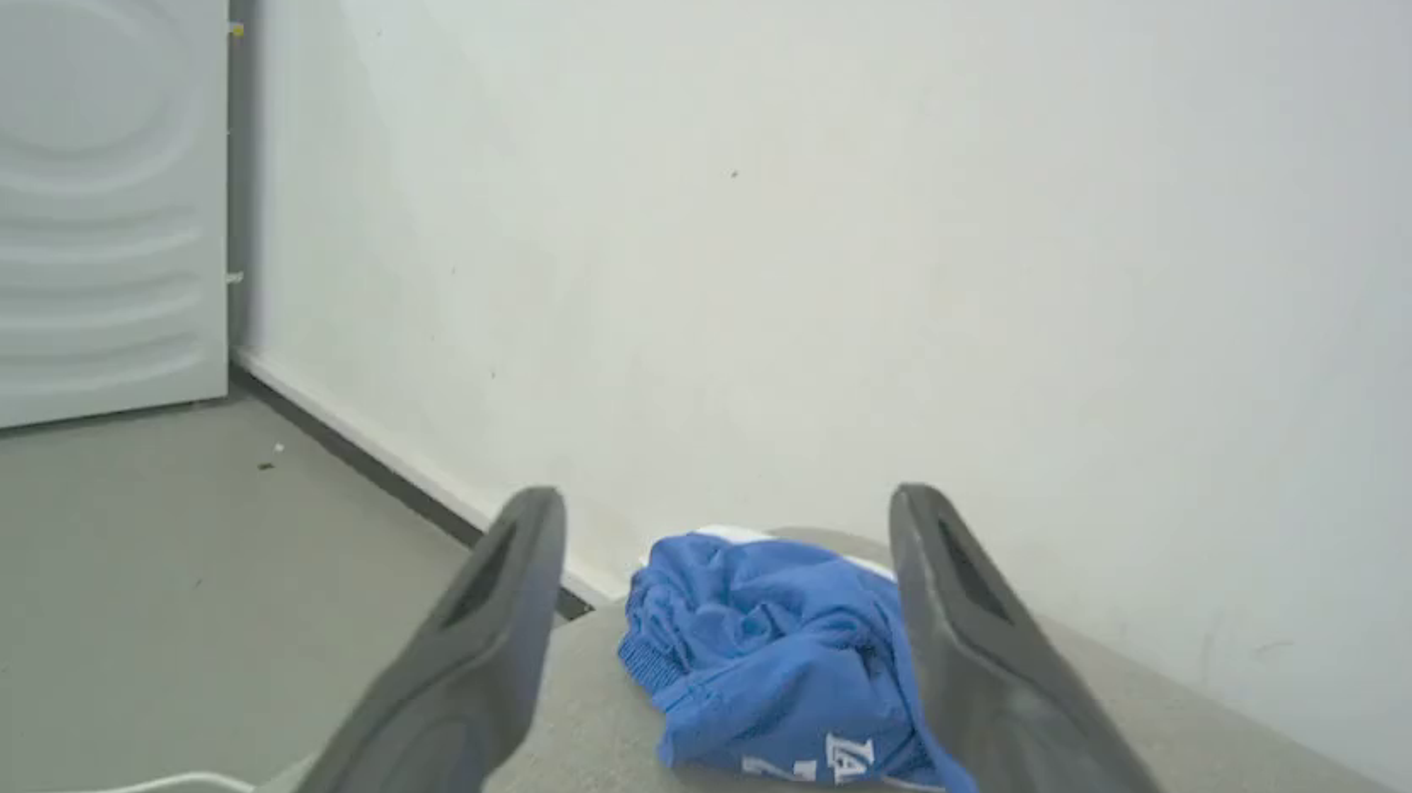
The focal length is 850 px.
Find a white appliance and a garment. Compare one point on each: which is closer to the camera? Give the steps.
White appliance: pixel (14, 108), depth ≈ 100.8 cm
Garment: pixel (770, 659), depth ≈ 33.0 cm
Depths: 33.0 < 100.8
Closer to the camera: garment
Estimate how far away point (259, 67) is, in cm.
125.4
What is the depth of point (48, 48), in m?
1.011
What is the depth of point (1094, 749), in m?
0.069
